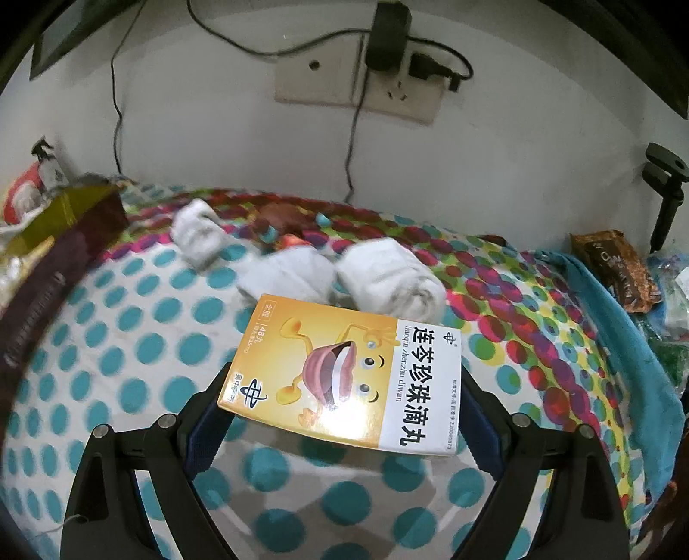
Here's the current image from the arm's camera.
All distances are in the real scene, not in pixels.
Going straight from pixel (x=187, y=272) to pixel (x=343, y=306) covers 132 mm.
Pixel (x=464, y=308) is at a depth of 202 mm.
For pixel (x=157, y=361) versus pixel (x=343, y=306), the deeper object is pixel (x=343, y=306).
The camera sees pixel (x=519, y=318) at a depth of 203 mm.
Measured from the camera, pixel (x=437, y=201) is 281 mm away.
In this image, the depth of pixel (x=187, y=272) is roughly 192 mm.
